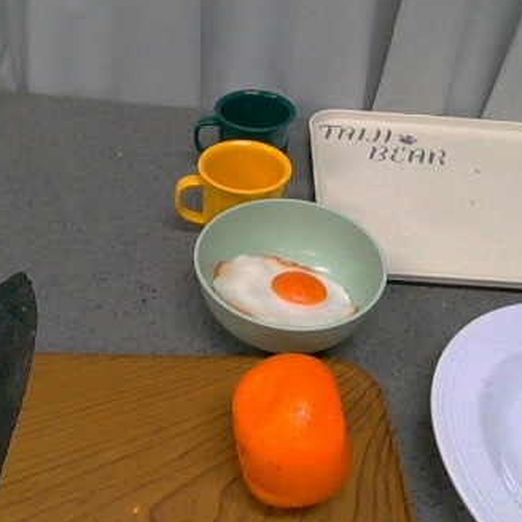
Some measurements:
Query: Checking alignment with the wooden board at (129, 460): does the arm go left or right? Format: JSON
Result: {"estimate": "left"}
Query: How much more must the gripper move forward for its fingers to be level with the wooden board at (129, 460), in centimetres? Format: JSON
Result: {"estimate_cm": 14.9}
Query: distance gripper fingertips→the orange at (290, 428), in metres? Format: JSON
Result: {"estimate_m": 0.229}
